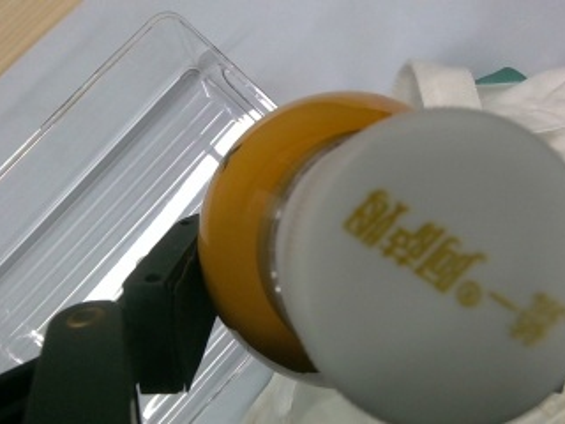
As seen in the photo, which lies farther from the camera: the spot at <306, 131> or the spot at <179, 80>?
spot at <179, 80>
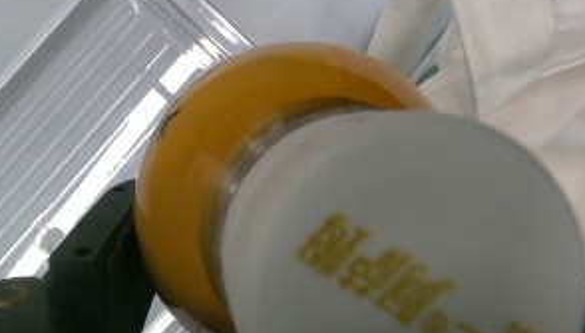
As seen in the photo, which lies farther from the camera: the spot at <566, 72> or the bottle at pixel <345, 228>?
spot at <566, 72>
